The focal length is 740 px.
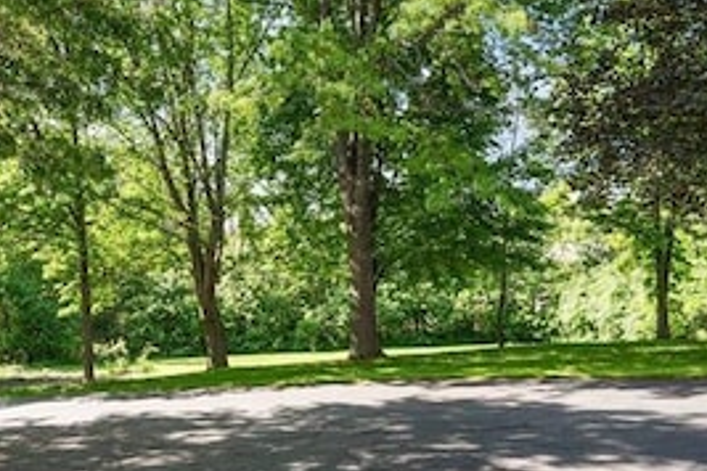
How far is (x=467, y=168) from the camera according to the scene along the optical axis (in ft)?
46.9

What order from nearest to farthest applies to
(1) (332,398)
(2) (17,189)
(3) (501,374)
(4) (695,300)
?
1. (1) (332,398)
2. (3) (501,374)
3. (2) (17,189)
4. (4) (695,300)

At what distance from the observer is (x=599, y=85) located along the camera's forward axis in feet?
55.9

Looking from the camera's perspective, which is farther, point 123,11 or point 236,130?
point 236,130

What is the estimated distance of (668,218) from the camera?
23.3 meters

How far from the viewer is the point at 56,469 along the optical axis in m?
6.89

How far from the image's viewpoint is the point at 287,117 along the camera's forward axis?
60.8 ft

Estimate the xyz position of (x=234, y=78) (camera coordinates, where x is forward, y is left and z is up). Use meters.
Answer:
(18.18, 3.02, 3.80)

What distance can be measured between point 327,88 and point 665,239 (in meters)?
15.1

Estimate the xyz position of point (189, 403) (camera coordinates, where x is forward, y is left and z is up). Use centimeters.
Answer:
(1171, 275, -279)

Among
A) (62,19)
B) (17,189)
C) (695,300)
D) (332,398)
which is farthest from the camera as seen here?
(695,300)

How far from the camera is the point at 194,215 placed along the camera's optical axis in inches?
723

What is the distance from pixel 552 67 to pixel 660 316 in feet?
39.6

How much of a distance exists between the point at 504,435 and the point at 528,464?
1.43m

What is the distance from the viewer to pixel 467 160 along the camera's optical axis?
46.8 feet

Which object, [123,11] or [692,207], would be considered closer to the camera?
[123,11]

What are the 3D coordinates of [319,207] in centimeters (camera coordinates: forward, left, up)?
(1926, 100, 67)

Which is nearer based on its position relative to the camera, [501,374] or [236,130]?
[501,374]

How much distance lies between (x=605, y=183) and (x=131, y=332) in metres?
21.4

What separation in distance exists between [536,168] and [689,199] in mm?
3295

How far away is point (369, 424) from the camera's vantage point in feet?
29.7

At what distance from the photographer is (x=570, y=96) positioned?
17215 millimetres

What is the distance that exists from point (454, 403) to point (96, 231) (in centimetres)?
1170
